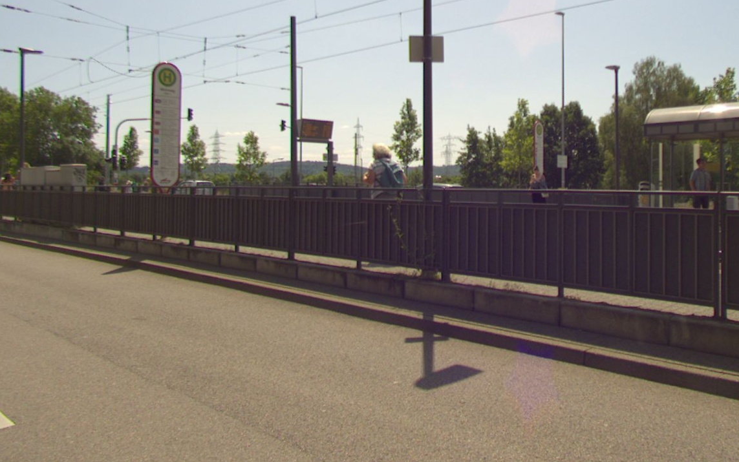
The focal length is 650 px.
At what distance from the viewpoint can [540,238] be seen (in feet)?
19.1

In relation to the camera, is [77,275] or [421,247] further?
[77,275]

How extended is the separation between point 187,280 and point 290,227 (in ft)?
6.25

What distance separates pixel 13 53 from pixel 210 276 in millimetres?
17702

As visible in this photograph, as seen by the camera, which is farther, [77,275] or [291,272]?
[77,275]

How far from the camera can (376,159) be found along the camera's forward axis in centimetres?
857

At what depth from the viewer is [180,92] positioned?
12507 millimetres

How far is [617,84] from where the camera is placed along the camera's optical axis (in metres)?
18.2

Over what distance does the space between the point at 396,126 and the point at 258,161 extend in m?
22.5

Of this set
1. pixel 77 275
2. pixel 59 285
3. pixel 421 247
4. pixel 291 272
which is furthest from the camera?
pixel 77 275

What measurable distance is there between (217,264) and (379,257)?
3.47 meters

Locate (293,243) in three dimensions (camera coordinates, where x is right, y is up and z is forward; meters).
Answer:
(-0.97, -0.16, 8.80)

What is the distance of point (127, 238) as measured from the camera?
536 inches

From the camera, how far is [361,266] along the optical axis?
25.3ft

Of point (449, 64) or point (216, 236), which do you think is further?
point (216, 236)

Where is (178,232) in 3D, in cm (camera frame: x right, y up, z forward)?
(-316, 0, 1138)

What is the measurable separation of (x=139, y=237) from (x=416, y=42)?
24.0 feet

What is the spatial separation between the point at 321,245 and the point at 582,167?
64.4 meters

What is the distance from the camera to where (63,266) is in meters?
12.4

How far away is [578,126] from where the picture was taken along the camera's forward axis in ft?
231

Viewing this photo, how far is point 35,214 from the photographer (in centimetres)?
1721

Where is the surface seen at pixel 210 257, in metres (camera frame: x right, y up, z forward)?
(-2.35, -0.37, 10.24)

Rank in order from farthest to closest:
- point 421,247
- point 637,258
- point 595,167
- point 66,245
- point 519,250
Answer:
point 595,167 → point 66,245 → point 421,247 → point 519,250 → point 637,258
